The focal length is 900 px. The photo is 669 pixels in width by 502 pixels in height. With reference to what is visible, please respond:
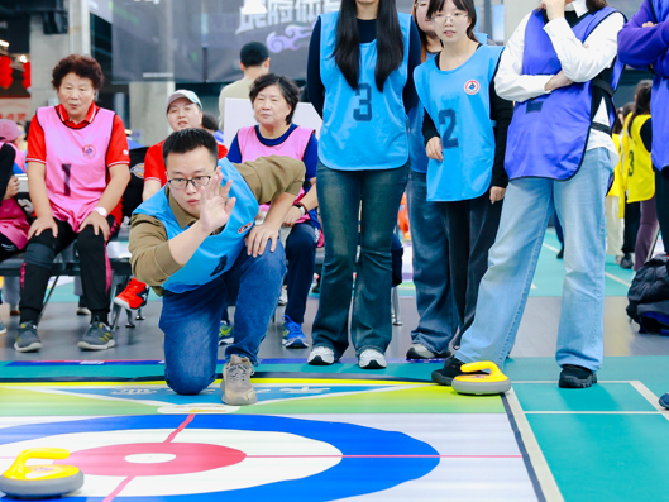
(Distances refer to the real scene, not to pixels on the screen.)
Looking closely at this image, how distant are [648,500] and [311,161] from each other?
2.78m

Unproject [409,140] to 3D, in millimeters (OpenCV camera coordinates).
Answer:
(338, -502, 4085)

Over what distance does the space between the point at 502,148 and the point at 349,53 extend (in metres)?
0.77

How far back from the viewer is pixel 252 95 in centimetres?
464

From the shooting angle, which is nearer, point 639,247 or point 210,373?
point 210,373

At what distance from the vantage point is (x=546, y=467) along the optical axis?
252cm

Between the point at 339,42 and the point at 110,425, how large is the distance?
1.87 m

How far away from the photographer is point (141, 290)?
4907mm

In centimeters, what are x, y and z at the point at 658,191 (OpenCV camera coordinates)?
(112, -21, 317)

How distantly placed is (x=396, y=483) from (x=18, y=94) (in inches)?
1136

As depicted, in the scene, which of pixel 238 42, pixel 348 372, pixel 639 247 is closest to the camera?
pixel 348 372

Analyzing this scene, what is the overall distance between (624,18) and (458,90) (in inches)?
27.3

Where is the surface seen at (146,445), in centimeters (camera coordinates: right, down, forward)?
(-57, 59, 271)

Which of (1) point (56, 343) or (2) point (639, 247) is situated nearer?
(1) point (56, 343)

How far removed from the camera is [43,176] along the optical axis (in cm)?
479

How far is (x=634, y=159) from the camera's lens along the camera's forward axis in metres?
7.76

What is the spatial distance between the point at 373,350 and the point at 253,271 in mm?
712

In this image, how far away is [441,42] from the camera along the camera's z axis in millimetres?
3934

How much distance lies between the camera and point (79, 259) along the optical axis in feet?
15.3

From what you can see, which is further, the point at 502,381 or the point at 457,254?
the point at 457,254

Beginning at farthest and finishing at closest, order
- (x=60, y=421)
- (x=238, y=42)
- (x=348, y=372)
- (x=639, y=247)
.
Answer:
(x=238, y=42) → (x=639, y=247) → (x=348, y=372) → (x=60, y=421)

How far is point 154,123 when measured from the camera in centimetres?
1802

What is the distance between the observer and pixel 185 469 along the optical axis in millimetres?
2462
